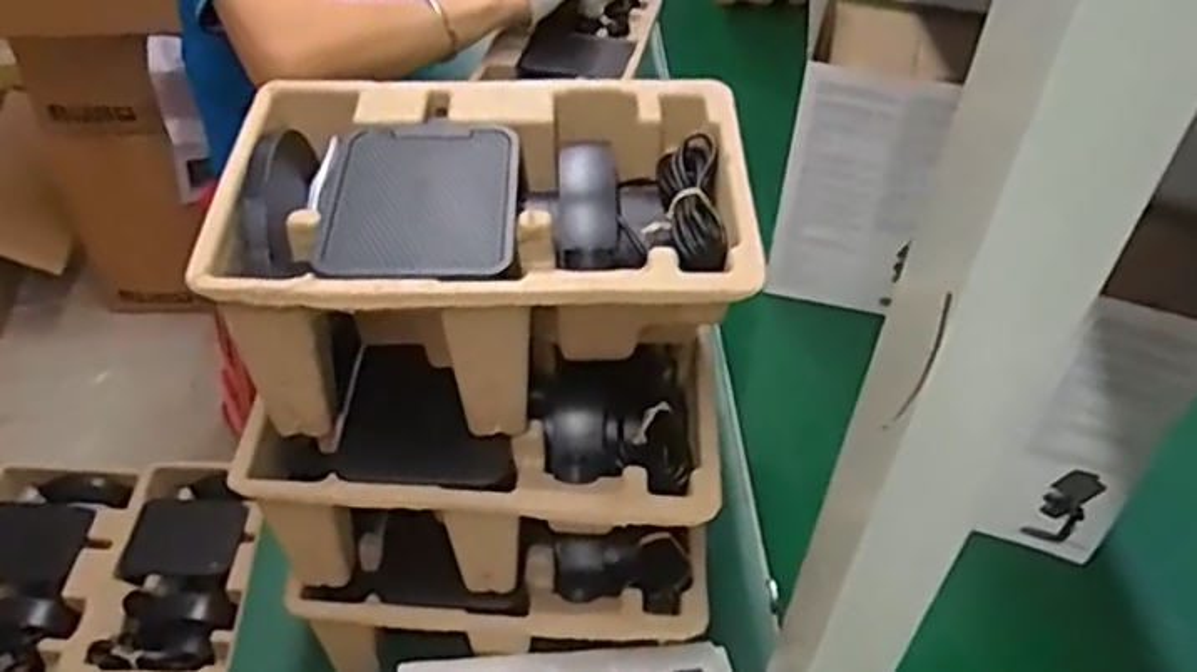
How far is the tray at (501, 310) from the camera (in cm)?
44.9
